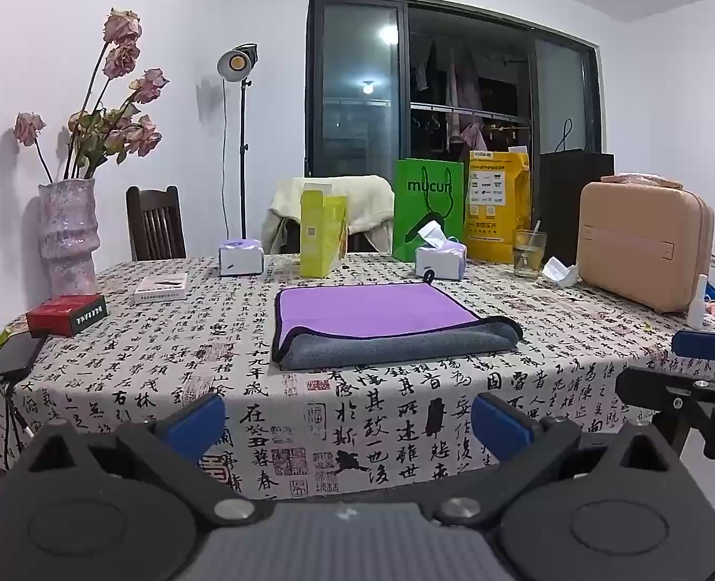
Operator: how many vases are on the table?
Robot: there's one vase on the table.
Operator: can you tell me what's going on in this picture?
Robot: a robot gripper faces a table with a calligraphy-print cloth, with a partly folded purple and grey cloth in the middle and a vase of flowers, boxes, bags and a small suitcase around it.
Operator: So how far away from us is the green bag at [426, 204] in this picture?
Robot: roughly 98.0cm
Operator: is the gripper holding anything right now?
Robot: no, the gripper isn't holding anything.
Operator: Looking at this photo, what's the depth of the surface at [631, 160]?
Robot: roughly 255.7cm
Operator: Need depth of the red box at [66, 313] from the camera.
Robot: roughly 44.6cm
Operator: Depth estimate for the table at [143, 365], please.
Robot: roughly 38.6cm
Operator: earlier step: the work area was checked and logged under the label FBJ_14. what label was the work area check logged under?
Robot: FBJ_14
